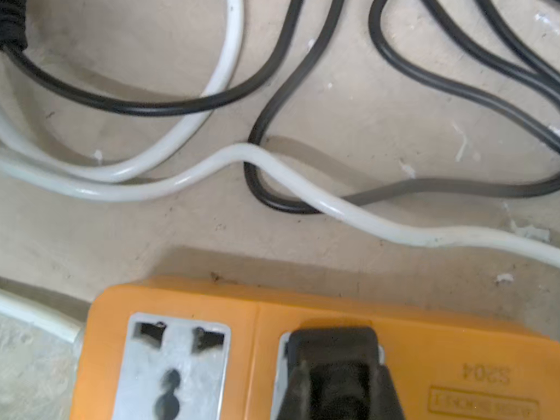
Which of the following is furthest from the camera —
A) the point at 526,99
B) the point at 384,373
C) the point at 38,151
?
the point at 38,151

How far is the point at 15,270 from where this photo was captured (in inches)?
6.45

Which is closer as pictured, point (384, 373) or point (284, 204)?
point (384, 373)

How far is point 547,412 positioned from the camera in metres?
0.11

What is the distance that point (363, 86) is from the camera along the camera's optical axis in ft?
0.49

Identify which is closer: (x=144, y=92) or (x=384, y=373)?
(x=384, y=373)

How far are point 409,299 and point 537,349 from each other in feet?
0.15

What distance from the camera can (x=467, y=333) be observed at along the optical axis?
0.363 feet

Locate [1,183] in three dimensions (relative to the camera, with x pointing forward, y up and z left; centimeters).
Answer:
(16.6, 1.1, 11.2)

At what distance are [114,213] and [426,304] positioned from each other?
5.10 inches

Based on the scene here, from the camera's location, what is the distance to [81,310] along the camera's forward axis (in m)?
0.16

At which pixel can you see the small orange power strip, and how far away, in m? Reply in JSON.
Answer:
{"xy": [476, 366], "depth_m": 0.110}

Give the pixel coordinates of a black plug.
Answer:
(337,355)

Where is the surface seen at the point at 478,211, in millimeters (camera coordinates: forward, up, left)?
(141, -1, -81)

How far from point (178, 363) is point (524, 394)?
0.346 ft

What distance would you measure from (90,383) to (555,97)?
19.3 cm

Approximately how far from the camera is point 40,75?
147mm

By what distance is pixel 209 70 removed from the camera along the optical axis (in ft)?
0.52

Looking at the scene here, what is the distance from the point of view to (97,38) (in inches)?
6.58
